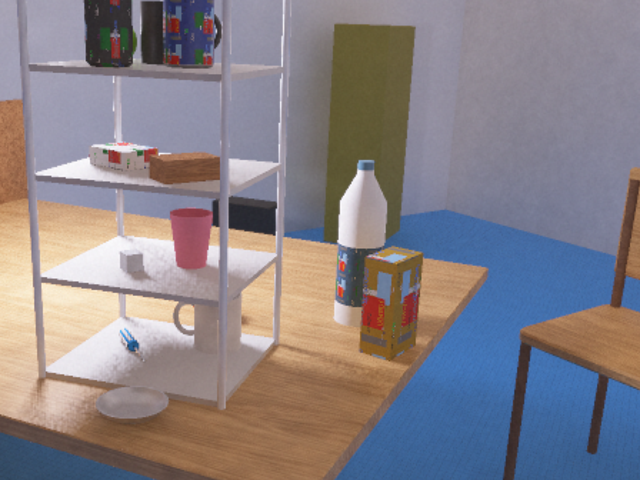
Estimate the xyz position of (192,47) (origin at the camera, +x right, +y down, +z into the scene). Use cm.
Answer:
(-18.3, -27.5, 116.3)

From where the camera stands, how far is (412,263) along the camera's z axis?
4.573 feet

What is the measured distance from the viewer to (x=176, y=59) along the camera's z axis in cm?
116.8

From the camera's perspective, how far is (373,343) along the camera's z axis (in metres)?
1.405

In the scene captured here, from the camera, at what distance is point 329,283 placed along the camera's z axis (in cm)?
179.7

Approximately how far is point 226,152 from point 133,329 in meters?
0.504

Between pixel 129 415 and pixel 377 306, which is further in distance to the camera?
pixel 377 306

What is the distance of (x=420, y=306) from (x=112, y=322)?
624mm

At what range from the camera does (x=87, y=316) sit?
60.10 inches

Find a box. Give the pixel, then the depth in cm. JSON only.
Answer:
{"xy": [122, 156], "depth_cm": 122.8}

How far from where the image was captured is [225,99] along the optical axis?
3.508ft

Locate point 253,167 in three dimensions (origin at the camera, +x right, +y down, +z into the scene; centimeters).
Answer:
(-10.7, -11.6, 130.7)

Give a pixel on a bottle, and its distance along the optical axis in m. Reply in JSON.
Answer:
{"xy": [357, 240], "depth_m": 1.502}

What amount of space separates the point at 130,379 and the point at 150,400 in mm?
83

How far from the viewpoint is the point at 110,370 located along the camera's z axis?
1273 millimetres

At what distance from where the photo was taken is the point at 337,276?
1549 mm

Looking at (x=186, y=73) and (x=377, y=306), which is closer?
(x=186, y=73)

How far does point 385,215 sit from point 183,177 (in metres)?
0.476

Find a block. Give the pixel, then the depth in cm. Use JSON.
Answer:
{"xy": [185, 167], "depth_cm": 115.8}

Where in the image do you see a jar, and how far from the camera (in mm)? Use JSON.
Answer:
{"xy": [107, 15], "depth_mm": 1107}

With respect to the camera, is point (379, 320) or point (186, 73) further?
point (379, 320)
